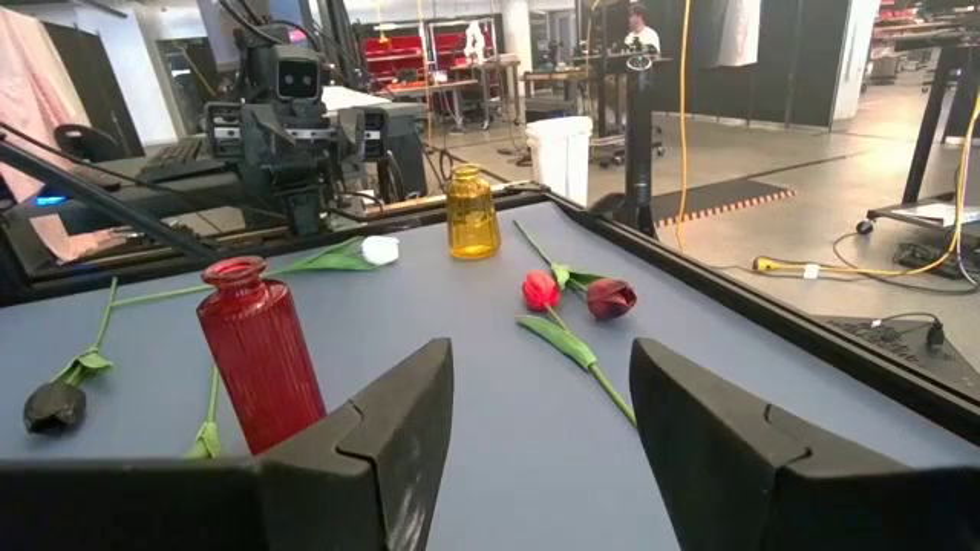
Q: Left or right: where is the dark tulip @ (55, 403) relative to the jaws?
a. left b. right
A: a. left
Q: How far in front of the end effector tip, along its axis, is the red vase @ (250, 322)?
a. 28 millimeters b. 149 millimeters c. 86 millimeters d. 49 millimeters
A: b. 149 millimeters
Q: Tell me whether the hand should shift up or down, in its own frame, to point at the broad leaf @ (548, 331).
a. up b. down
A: b. down
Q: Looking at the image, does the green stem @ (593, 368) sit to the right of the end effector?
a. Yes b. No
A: a. Yes
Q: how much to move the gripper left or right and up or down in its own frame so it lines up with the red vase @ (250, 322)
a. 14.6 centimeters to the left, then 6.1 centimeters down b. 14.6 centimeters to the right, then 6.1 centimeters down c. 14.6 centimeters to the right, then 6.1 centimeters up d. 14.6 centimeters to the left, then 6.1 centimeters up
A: a. 14.6 centimeters to the left, then 6.1 centimeters down
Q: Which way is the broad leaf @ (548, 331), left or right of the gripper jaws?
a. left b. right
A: b. right
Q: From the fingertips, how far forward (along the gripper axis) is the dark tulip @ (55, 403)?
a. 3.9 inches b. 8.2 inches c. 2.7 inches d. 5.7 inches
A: b. 8.2 inches
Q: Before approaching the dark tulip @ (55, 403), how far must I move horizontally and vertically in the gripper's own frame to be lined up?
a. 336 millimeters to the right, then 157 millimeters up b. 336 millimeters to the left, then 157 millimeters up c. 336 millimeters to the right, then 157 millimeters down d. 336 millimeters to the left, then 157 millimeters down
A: d. 336 millimeters to the left, then 157 millimeters down
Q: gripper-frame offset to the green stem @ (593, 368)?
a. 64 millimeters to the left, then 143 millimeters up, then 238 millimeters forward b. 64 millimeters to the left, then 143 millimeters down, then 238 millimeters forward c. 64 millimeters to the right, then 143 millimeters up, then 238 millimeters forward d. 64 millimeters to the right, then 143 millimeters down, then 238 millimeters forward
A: d. 64 millimeters to the right, then 143 millimeters down, then 238 millimeters forward
